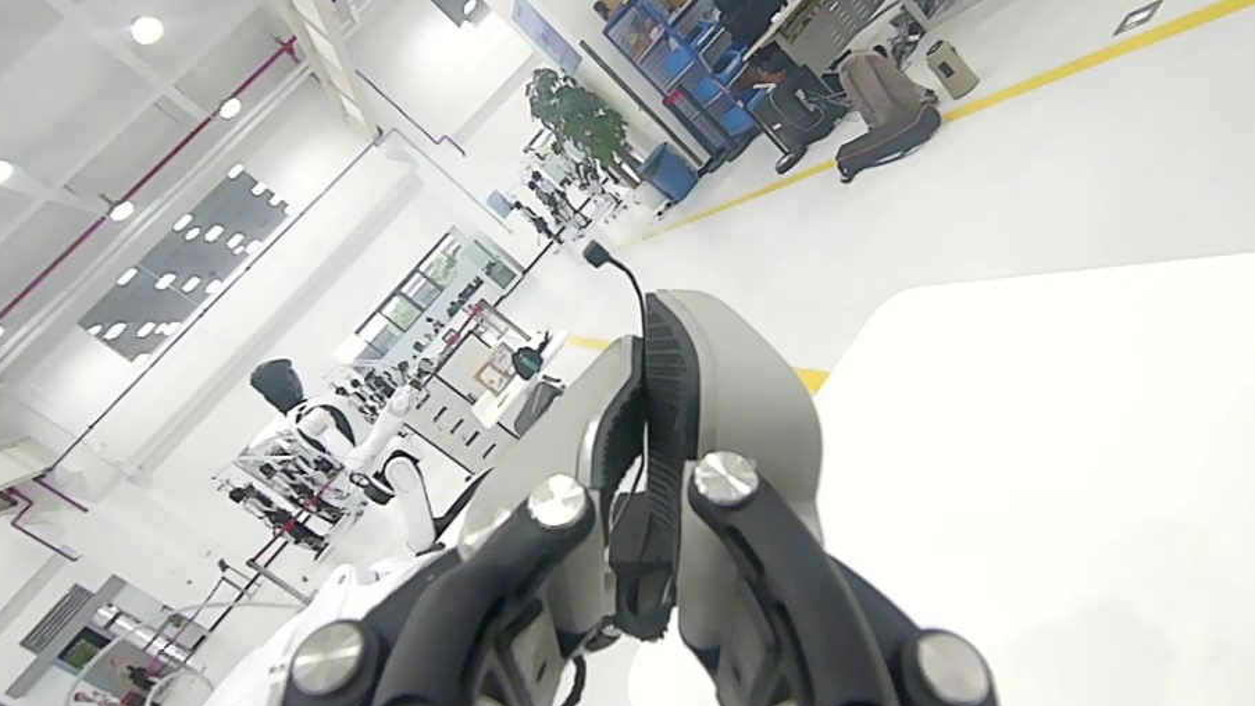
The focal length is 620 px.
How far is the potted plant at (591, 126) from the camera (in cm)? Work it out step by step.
Real size ≈ 122.8 cm
Endpoints: (531, 81), (638, 162)
Size in the image = √((638 - 531)² + (162 - 81)²) = 134 px
Depth = focal length · real size / size in the image = 620 · 122.8 / 134 = 568.2 cm
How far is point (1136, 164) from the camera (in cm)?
171.5
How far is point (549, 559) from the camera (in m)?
0.081
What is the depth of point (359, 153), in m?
7.437
